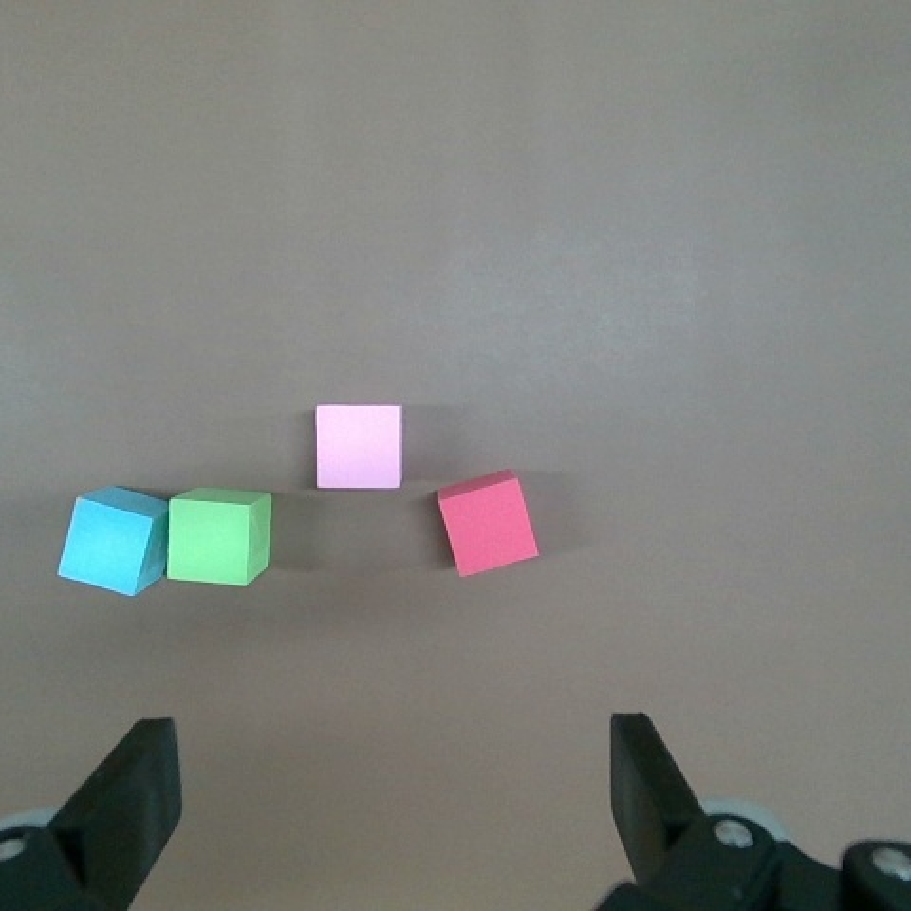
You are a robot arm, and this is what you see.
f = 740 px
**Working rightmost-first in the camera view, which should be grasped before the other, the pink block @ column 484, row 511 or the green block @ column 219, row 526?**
the pink block

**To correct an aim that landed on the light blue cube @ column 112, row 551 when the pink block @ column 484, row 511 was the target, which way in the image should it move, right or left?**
right

